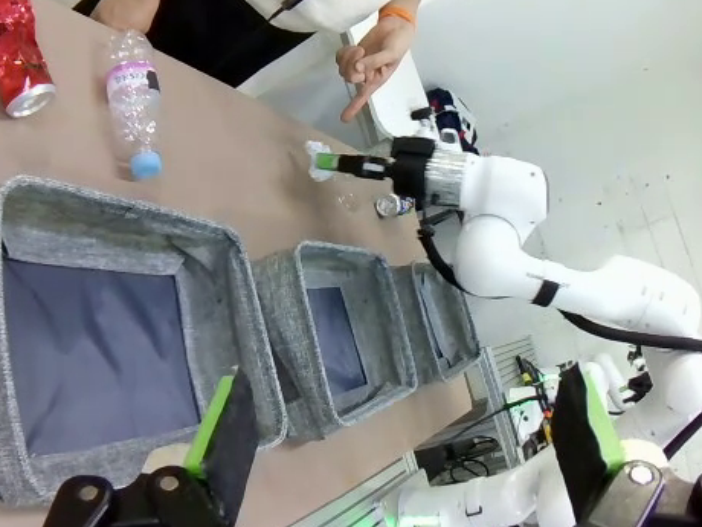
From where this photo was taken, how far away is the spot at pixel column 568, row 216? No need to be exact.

361 cm

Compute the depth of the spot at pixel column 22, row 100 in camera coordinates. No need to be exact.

41 cm

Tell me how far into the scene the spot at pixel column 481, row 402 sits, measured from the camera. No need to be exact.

210 cm

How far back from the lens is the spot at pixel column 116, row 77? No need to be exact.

53 cm

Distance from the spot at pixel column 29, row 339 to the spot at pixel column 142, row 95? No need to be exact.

28 cm

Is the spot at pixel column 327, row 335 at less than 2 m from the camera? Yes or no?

yes

